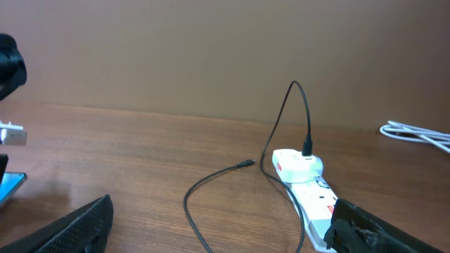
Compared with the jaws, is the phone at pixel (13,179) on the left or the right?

Left.

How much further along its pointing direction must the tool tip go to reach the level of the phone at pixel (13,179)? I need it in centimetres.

19.5cm.

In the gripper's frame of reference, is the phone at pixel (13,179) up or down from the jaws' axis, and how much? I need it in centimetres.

Down by 13.8cm.

